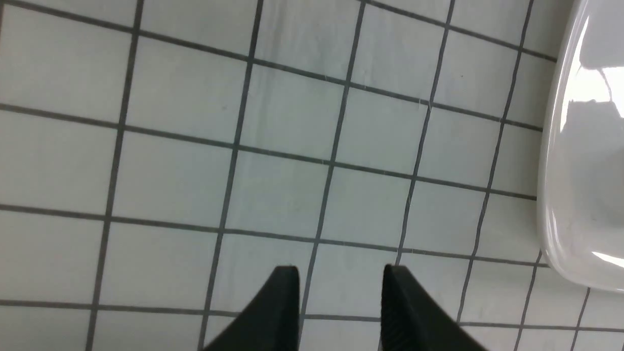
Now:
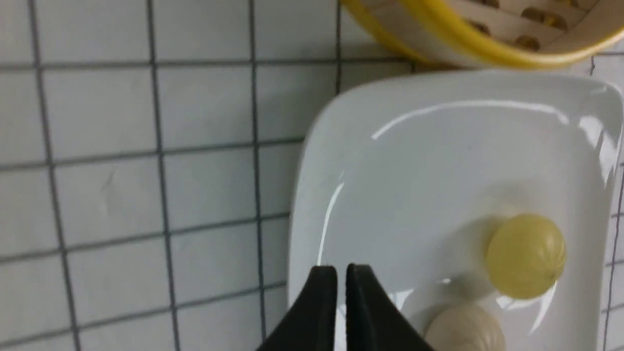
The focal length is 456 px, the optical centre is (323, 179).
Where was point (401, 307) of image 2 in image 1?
out of view
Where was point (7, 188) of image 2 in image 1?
out of view
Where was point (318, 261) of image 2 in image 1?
[591, 49]
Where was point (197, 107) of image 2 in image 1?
out of view
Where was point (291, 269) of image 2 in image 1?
[574, 40]
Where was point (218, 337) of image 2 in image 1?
[486, 90]
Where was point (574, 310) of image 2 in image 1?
out of view
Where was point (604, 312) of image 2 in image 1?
out of view
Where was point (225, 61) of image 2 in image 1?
out of view
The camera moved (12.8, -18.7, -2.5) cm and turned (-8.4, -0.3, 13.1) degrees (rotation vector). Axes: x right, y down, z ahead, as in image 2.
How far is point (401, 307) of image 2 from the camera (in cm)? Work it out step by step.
Same point in image 1: out of view, so can't triangulate
Depth by eye ~ 29.3 cm
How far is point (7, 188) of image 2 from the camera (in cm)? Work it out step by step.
Same point in image 1: out of view, so can't triangulate
Depth by eye ~ 20.2 cm
